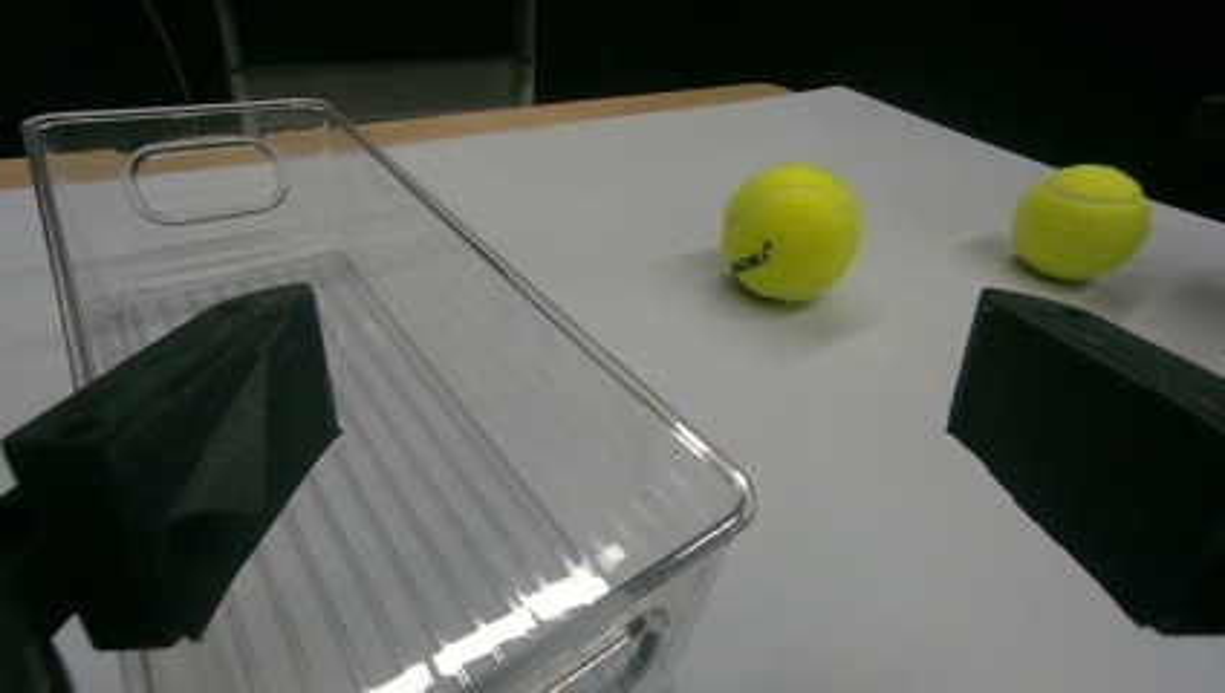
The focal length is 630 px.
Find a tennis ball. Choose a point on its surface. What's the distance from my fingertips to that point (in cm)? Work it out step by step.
Where the fingertips would meet: at (640, 319), depth ≈ 10.8 cm
Tennis ball: at (790, 212), depth ≈ 28.4 cm
Forward = object depth - fingertip depth = 28.4 - 10.8 = 17.6 cm
Right of the fingertips ≈ 7.6 cm
Down from the fingertips ≈ -5.7 cm
Straight-line distance = sqrt(forward^2 + right^2 + down^2) = sqrt(17.6^2 + 7.6^2 + (-5.7)^2) = 20.0 cm
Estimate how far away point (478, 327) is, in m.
0.20
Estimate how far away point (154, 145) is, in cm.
22.8
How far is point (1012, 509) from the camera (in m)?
0.23
